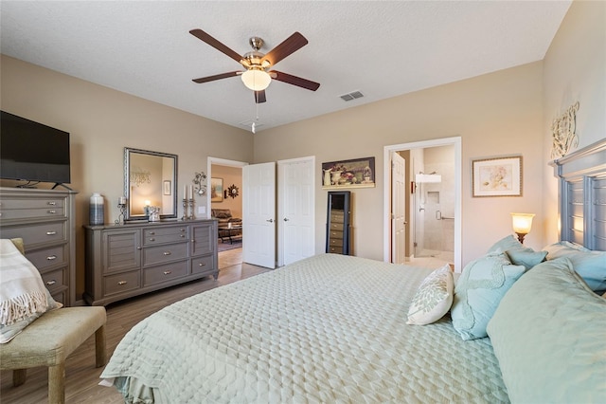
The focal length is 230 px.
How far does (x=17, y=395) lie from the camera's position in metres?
1.57

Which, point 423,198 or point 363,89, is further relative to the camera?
point 423,198

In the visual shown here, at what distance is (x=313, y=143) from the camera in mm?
4270

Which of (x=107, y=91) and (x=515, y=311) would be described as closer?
(x=515, y=311)

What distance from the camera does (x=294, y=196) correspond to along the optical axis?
452 centimetres

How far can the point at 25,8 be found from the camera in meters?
1.82

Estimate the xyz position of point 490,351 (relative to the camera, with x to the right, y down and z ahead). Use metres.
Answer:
(0.76, 0.61, 0.95)

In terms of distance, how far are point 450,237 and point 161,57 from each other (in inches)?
254

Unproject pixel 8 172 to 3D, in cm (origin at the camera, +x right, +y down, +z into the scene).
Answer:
(-266, -27, 212)

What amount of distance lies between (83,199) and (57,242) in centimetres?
82

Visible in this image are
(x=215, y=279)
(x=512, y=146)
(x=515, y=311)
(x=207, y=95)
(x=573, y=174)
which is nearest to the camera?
(x=515, y=311)

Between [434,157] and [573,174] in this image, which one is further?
[434,157]

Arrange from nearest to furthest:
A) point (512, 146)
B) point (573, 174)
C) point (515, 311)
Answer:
point (515, 311), point (573, 174), point (512, 146)

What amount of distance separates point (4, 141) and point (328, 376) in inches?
127

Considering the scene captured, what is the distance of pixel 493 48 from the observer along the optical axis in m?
2.32

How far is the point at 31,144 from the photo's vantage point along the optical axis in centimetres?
229

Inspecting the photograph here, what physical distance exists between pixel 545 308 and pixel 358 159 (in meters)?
3.24

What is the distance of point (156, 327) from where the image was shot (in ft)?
3.90

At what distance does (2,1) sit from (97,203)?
1.90m

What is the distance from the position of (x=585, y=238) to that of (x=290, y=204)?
3711 mm

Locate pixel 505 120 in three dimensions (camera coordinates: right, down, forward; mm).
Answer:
(2334, -935, 2705)

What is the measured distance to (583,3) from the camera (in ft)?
5.24

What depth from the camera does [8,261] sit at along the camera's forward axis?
1.48 metres
